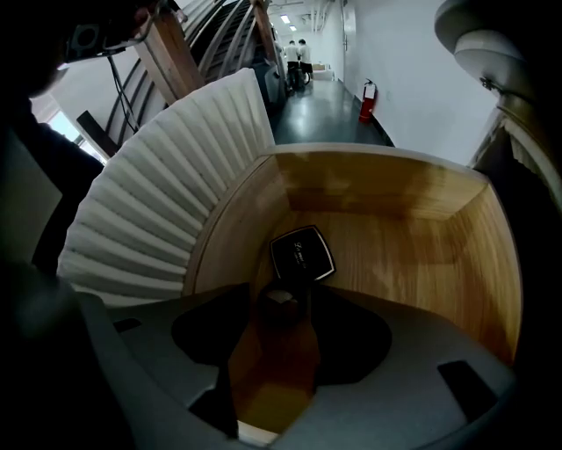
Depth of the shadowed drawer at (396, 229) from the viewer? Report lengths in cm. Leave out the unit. 15.7
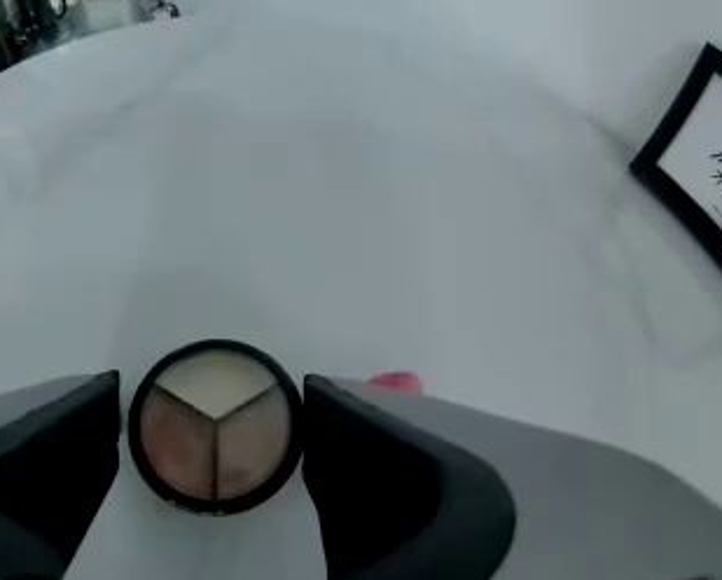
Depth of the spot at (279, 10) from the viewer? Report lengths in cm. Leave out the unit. 59.0
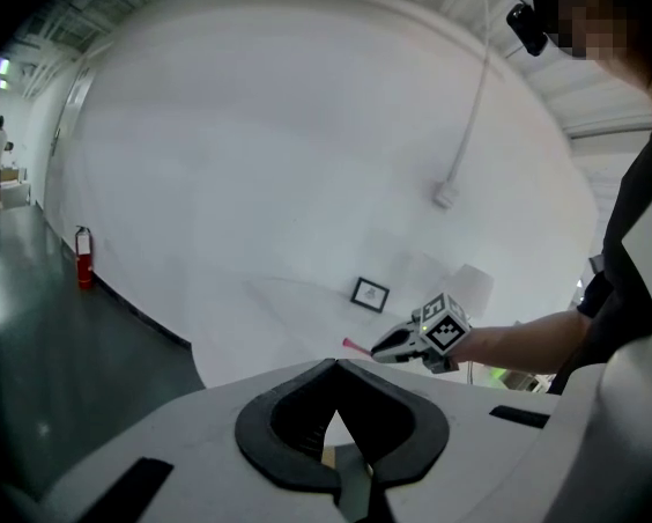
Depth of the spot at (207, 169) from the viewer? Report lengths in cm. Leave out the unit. 63.3
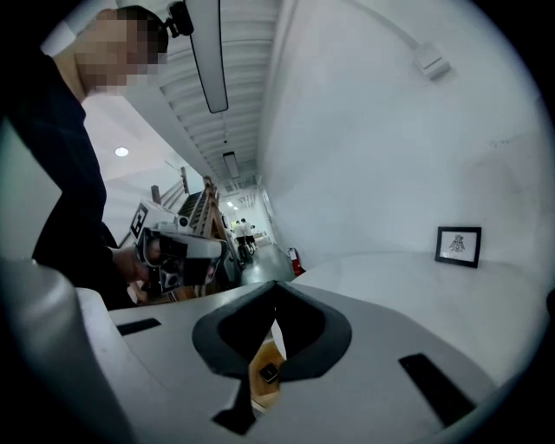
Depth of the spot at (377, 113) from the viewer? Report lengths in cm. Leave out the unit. 34.4
